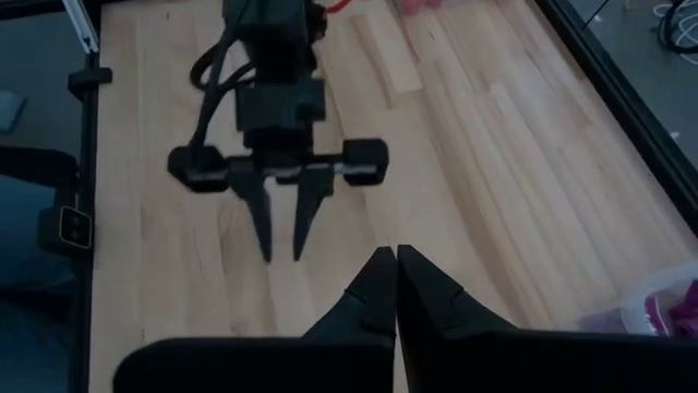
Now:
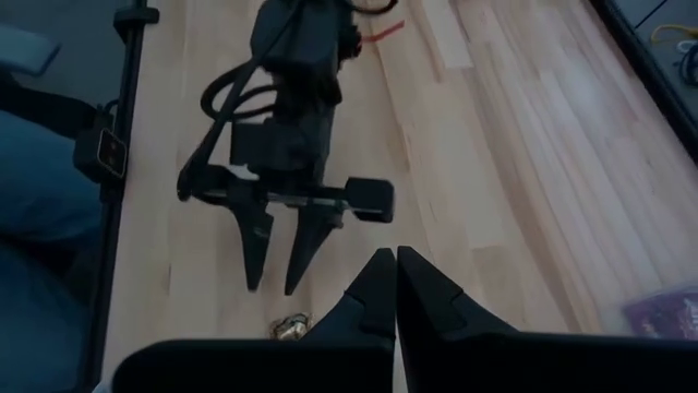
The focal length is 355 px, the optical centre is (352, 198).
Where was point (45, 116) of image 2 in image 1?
[23, 171]
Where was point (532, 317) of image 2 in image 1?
hidden
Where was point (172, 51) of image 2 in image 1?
[128, 110]
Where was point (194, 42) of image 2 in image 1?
[148, 97]
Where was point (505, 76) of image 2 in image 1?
[455, 94]
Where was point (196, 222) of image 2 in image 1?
[165, 281]
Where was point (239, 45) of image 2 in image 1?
[188, 96]
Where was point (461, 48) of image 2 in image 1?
[411, 70]
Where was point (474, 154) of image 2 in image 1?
[428, 179]
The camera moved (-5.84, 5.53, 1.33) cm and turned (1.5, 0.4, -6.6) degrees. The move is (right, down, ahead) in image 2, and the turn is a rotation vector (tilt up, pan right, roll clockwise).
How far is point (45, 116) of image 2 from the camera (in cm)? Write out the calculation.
In image 1: (23, 171)
Lens distortion: small
With the camera's turn undone = (23, 171) rotated by (-1.5, -0.4, 6.6) degrees = (24, 142)
Disparity in y = 142 - 116 = 26 px
Pixels from centre = 142 - 198 = -56 px
Depth = (focal length * move down - pixels from centre * move ahead) / disparity = (355 * 5.53 - (-56) * 1.33) / 26 = (1963.15 - (-74.48)) / 26 = 2037.63 / 26 = 78.4 cm
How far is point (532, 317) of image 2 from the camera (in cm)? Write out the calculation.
In image 1: hidden, so can't triangulate
Depth by eye ≈ 36.8 cm
